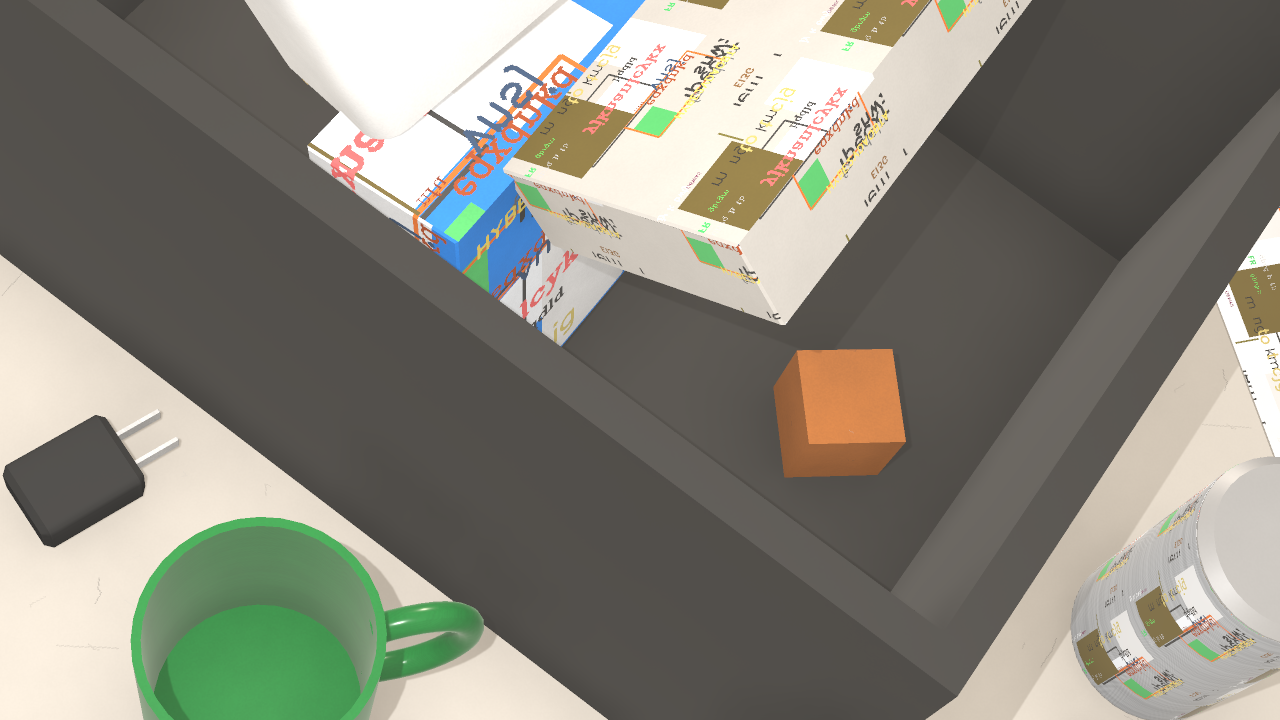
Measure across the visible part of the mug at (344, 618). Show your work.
Physical size: about 11.3 cm
Endpoints: (133, 618), (482, 618)
Apparent size = 482 - 133 = 349 px
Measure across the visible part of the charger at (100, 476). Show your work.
Physical size: about 3.3 cm
Endpoints: (72, 428), (119, 509)
Apparent size = sqrt((119 - 72)^2 + (509 - 428)^2) = 94 px
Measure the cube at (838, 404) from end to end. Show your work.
Physical size: about 5.0 cm
Endpoints: (837, 350), (841, 475)
Apparent size = sqrt((841 - 837)^2 + (475 - 350)^2) = 125 px
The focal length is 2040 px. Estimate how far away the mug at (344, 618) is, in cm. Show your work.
Depth = focal length * physical size / apparent size = 2040 * 11.3 / 349 = 66.1 cm
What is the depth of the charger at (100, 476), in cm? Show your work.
Depth = focal length * physical size / apparent size = 2040 * 3.3 / 94 = 71.6 cm
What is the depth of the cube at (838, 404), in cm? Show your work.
Depth = focal length * physical size / apparent size = 2040 * 5.0 / 125 = 81.6 cm
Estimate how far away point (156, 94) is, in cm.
55.7
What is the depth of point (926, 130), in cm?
61.8
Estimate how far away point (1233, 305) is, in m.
1.662
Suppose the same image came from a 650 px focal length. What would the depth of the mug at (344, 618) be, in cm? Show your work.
Depth = focal length * physical size / apparent size = 650 * 11.3 / 349 = 21.0 cm
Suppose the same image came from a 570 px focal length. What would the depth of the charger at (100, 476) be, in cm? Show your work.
Depth = focal length * physical size / apparent size = 570 * 3.3 / 94 = 20.0 cm
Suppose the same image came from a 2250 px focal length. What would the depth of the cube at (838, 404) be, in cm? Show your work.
Depth = focal length * physical size / apparent size = 2250 * 5.0 / 125 = 90.0 cm
